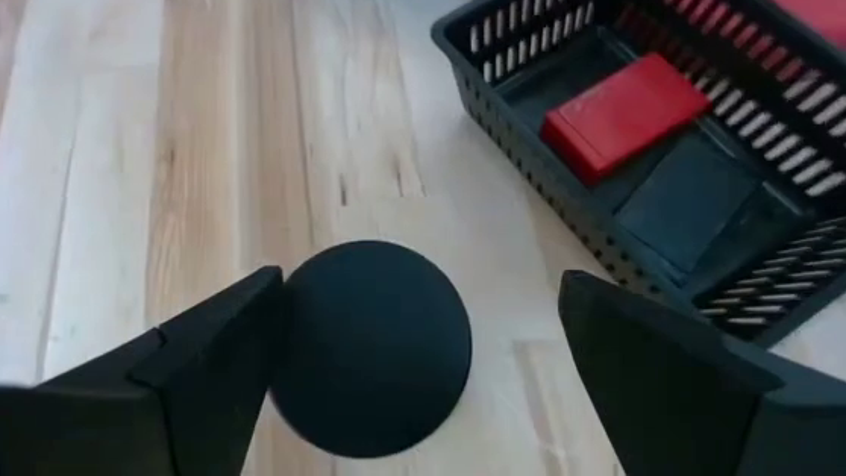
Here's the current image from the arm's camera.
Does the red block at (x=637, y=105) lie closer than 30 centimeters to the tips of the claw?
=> Yes.
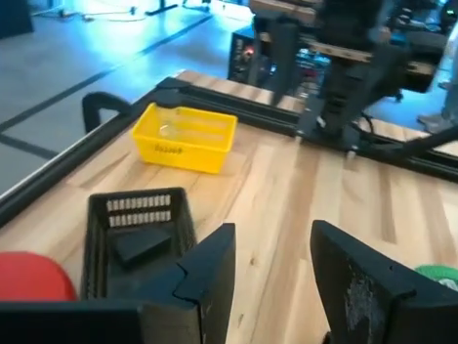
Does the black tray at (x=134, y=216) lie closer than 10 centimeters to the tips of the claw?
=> No.
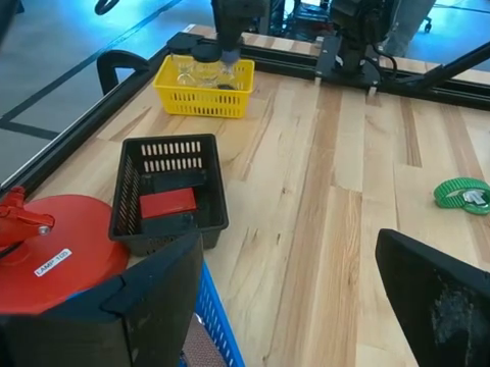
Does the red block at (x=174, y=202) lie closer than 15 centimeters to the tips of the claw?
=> No.
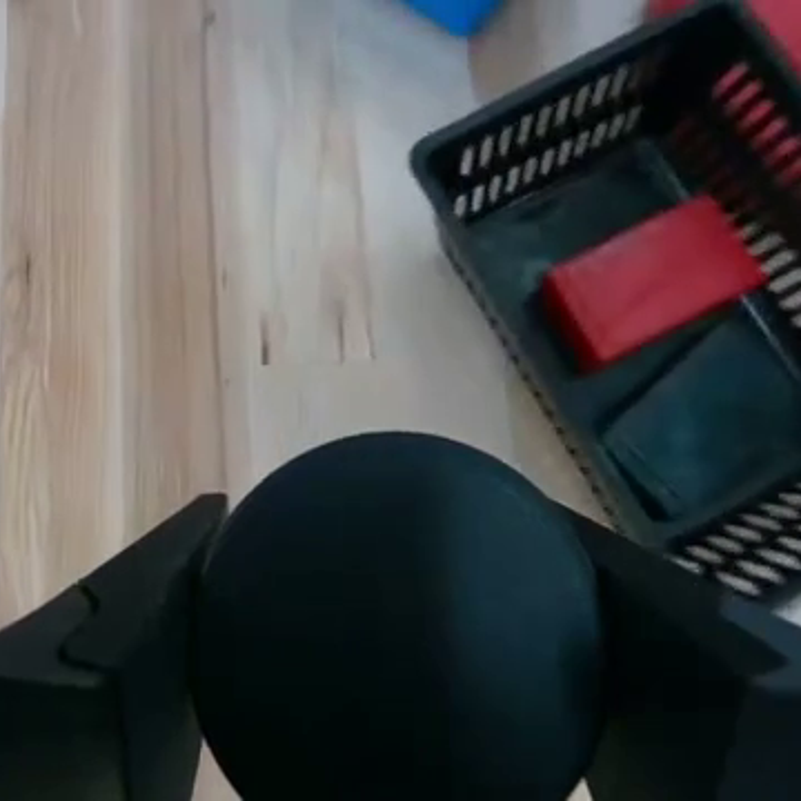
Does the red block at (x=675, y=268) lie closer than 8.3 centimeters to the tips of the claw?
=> No.
